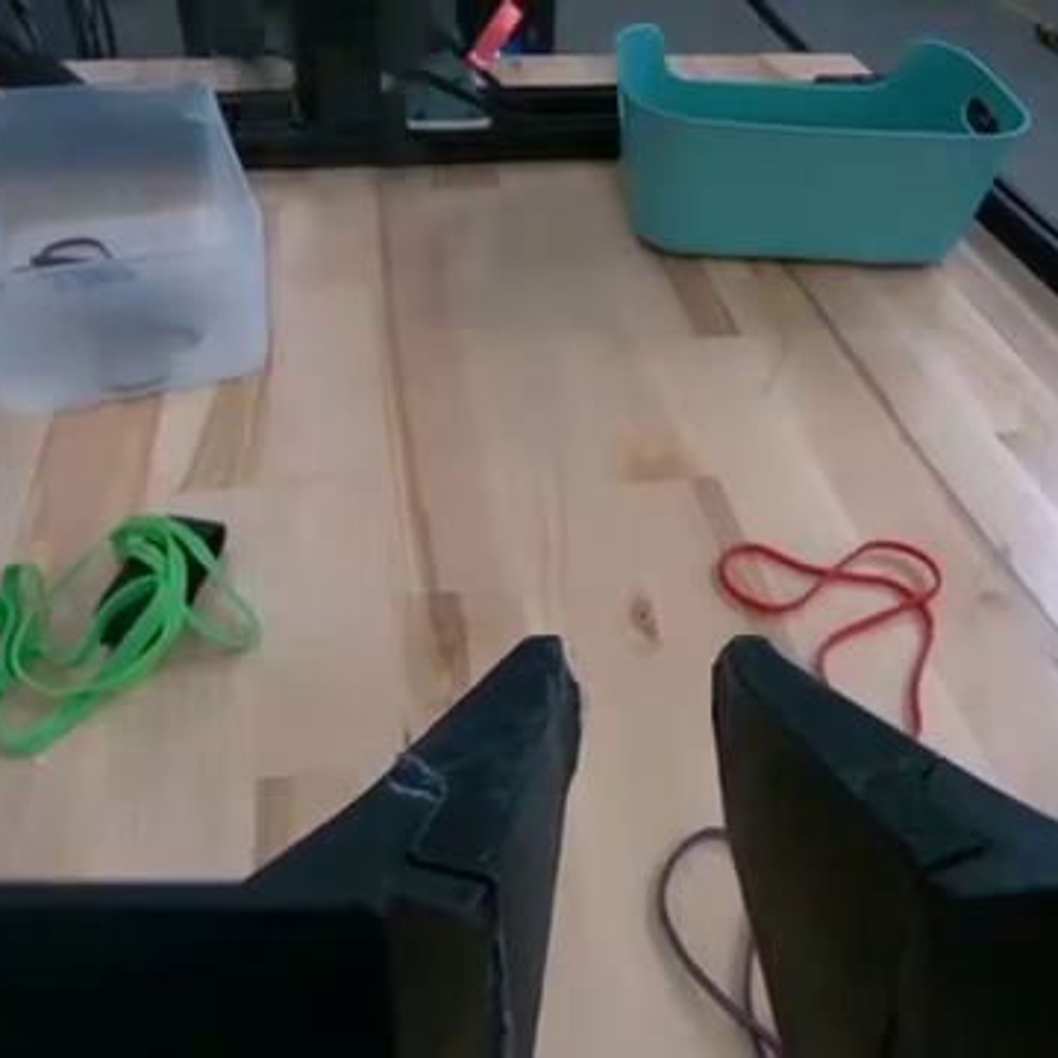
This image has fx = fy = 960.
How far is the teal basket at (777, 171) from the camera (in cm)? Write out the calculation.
Real size ≈ 18.6 cm
Edges: (625, 138), (1006, 158)
Size in the image = √((1006 - 625)² + (158 - 138)²) = 382 px
Depth = focal length · real size / size in the image = 960 · 18.6 / 382 = 46.7 cm
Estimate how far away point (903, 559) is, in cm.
35.5
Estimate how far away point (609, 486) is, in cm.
37.5
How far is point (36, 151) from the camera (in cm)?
48.3
